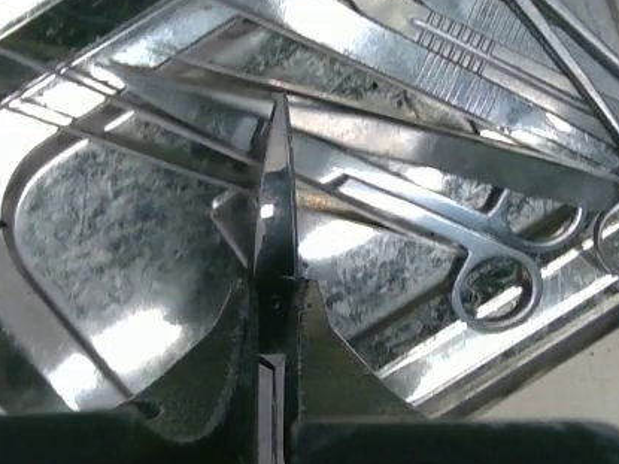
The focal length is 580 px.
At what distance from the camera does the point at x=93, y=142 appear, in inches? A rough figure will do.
It's 6 in away.

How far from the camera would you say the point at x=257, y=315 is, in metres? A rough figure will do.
Estimated at 0.12 m.

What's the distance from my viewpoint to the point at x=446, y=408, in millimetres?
Approximately 185 mm.

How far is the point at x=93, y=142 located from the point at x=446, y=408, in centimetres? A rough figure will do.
They're about 13 cm apart.

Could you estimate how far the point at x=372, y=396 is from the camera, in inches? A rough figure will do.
I'd estimate 3 in.

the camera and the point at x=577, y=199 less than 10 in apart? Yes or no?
Yes.

